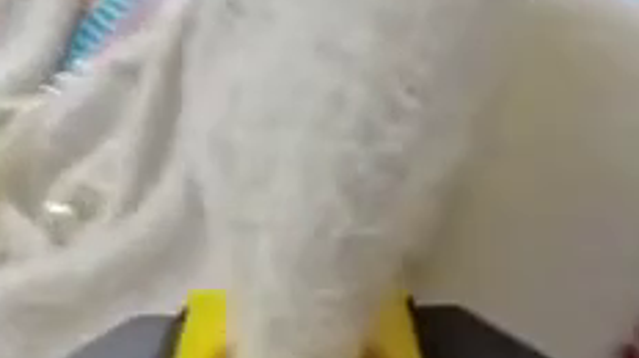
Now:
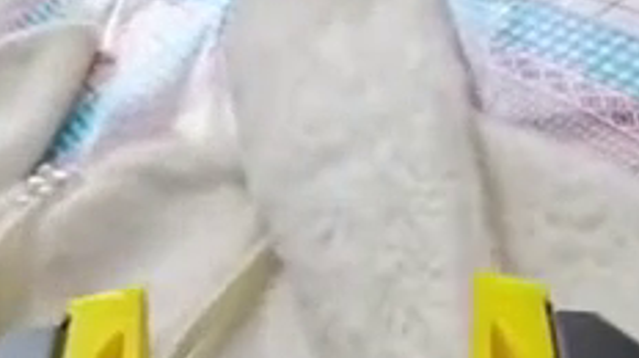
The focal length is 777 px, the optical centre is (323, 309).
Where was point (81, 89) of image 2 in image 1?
[82, 6]
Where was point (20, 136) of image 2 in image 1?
[28, 63]
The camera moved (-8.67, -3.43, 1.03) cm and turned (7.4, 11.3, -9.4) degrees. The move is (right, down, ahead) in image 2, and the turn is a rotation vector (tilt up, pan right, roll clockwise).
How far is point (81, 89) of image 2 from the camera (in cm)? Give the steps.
In image 1: (82, 6)
Lens distortion: too large to triangulate
Depth ≈ 49.1 cm
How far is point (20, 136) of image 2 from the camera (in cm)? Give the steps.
In image 1: (28, 63)
Lens distortion: too large to triangulate
Depth ≈ 44.3 cm
